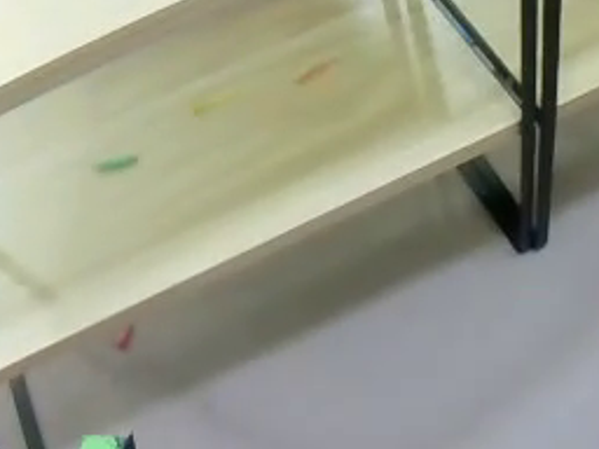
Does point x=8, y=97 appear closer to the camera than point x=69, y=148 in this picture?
yes
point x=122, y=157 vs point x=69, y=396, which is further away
point x=69, y=396
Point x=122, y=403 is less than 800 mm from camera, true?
yes
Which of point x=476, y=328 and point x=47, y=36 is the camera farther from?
point x=476, y=328
